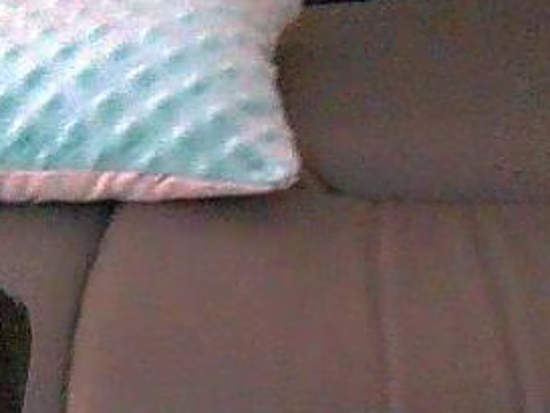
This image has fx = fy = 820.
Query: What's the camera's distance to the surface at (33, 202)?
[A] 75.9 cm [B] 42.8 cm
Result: [B] 42.8 cm
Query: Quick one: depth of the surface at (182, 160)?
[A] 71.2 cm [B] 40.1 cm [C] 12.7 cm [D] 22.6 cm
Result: [B] 40.1 cm
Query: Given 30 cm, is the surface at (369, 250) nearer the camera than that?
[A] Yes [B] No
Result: [B] No
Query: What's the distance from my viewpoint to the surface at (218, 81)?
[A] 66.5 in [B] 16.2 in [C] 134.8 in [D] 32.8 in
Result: [B] 16.2 in
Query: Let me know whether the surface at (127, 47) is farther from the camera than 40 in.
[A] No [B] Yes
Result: [A] No
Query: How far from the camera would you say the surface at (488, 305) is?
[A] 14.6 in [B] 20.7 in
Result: [A] 14.6 in
